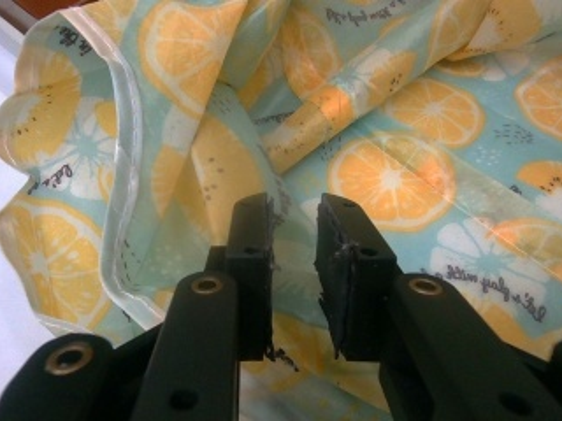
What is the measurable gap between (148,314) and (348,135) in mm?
120

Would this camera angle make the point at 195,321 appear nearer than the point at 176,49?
Yes

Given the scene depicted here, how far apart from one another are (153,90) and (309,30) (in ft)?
0.346

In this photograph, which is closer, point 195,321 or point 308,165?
point 195,321

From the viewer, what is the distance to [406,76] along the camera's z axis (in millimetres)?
178

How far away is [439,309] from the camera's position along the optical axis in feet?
0.220

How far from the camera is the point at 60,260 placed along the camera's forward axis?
117 millimetres

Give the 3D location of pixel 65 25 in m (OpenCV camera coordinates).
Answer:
(-0.070, -0.060, 0.119)

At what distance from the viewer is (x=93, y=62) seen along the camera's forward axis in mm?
129

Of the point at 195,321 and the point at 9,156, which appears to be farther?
the point at 9,156

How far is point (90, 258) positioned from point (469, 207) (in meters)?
0.146

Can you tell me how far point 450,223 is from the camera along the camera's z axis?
0.157 meters

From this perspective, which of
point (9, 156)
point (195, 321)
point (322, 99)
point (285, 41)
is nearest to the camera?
point (195, 321)

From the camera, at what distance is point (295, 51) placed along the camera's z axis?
0.191 metres

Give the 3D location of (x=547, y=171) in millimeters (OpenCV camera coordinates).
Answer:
(113, -17, 169)

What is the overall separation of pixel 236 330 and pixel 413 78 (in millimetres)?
164

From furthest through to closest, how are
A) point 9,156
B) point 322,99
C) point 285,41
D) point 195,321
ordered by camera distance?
point 285,41, point 322,99, point 9,156, point 195,321

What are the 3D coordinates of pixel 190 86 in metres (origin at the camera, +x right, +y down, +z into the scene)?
(-0.030, -0.041, 0.124)

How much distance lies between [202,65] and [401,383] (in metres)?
0.109

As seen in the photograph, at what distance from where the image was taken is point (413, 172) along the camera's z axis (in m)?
0.169

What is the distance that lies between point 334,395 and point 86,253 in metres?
0.090

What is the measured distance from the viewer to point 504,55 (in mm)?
196

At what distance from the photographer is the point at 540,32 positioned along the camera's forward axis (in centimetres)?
17.6
